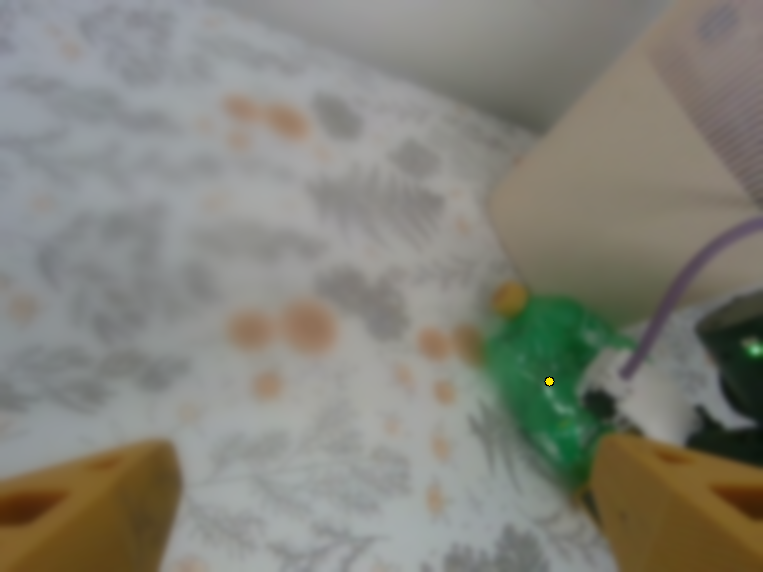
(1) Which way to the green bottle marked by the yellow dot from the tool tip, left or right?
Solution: right
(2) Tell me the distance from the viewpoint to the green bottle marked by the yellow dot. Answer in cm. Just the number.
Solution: 35.1
